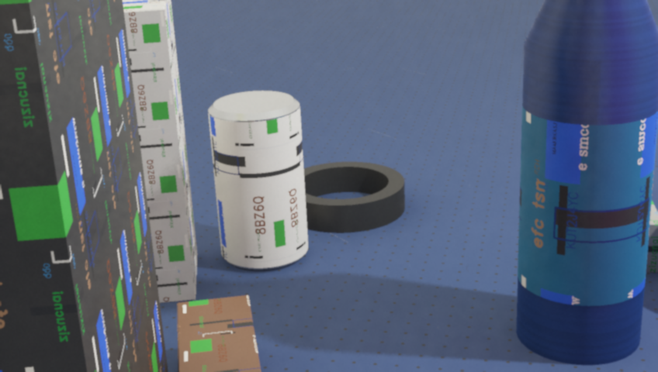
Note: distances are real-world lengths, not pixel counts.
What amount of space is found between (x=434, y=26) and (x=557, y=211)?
973mm

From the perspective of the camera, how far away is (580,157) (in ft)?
1.74

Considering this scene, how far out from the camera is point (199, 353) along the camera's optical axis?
53.5 centimetres

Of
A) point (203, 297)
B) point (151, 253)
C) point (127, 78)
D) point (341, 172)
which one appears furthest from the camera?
point (341, 172)

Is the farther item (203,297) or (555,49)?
(203,297)

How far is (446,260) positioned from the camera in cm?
71.9

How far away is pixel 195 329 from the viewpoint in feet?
1.83

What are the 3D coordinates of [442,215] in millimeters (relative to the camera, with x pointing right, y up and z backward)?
(94, -24, -799)

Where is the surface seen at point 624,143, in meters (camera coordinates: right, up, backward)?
(0.161, 0.023, -0.527)

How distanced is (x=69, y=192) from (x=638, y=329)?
1.303 feet

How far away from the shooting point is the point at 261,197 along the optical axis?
0.69 meters

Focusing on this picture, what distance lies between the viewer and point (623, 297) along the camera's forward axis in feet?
1.85

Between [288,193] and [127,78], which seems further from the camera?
[288,193]

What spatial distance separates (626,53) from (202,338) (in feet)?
0.92

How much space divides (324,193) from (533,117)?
333 mm

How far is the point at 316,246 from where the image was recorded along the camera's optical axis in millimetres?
751

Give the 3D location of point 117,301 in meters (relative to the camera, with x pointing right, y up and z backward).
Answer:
(-0.085, -0.046, -0.388)

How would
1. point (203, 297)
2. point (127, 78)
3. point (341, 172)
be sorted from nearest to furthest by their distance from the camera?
point (127, 78) → point (203, 297) → point (341, 172)

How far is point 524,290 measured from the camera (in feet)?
1.93

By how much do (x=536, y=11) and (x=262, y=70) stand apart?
52.2cm

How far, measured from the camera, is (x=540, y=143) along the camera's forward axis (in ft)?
1.78

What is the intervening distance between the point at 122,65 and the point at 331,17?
1.17 m

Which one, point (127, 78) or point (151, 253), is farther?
point (151, 253)
